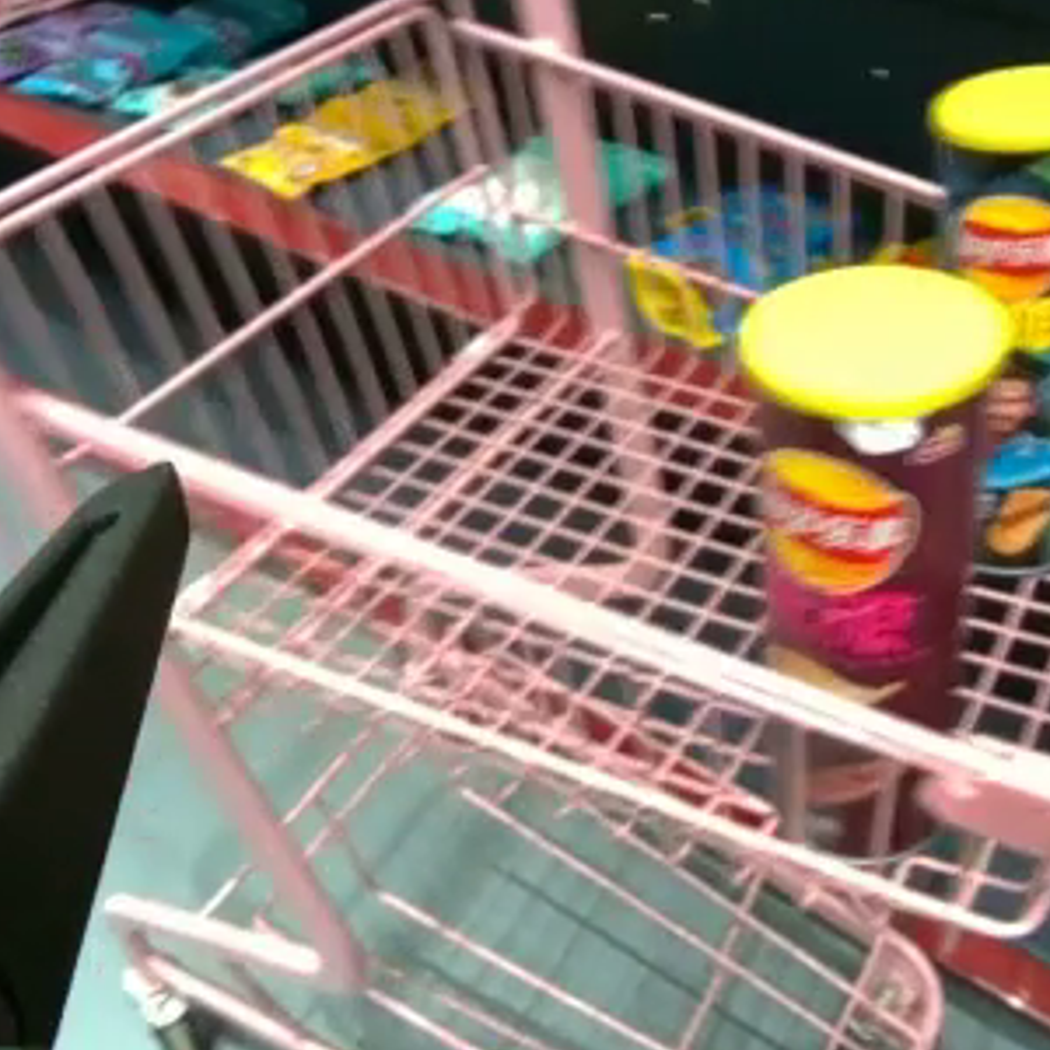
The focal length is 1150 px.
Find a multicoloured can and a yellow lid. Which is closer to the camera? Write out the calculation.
Multicoloured can: pixel (1030, 124), depth: about 40.5 cm
Yellow lid: pixel (876, 344), depth: about 29.4 cm
Compare the depths: 29.4 < 40.5
Closer to the camera: yellow lid
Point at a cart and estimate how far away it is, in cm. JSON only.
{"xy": [526, 925], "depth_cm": 104.5}
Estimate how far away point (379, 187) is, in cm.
99.3
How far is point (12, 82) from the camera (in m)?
1.20
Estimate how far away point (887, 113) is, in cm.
93.5
